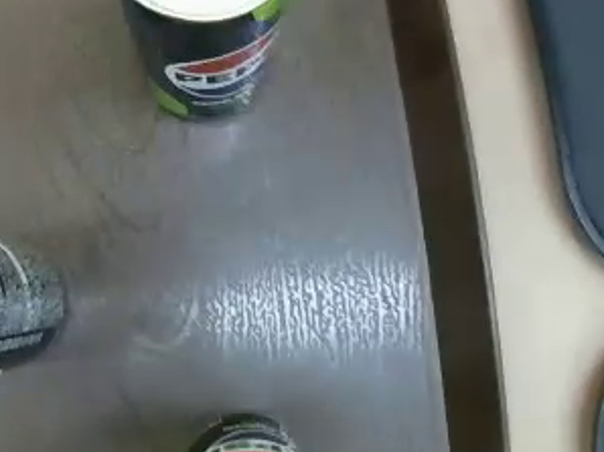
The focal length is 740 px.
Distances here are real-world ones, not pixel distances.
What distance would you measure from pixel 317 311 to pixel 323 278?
14mm

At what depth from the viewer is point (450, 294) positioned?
30.2 centimetres

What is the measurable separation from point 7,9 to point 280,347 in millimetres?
188

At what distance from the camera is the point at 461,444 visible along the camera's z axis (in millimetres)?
299

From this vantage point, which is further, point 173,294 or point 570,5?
point 570,5

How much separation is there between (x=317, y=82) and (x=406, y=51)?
42 millimetres

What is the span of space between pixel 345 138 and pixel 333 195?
0.025 meters

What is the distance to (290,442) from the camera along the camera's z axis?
0.285m

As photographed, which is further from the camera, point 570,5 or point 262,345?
point 570,5

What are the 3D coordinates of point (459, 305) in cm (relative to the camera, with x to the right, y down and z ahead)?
(6.6, 3.2, 30.0)

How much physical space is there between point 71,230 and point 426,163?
5.90 inches

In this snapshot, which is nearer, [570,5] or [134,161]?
[134,161]

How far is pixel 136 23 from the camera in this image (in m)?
0.207

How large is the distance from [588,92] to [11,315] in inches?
10.48

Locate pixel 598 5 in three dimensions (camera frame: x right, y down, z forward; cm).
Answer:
(14.5, -10.9, 32.9)

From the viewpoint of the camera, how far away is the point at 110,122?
0.296m

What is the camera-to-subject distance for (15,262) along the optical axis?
0.230 m

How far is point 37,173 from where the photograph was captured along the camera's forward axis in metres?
0.291

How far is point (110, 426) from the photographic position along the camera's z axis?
0.287 m

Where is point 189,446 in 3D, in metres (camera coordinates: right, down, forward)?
(-0.046, 0.090, 0.289)

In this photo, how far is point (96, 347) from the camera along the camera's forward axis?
0.288m
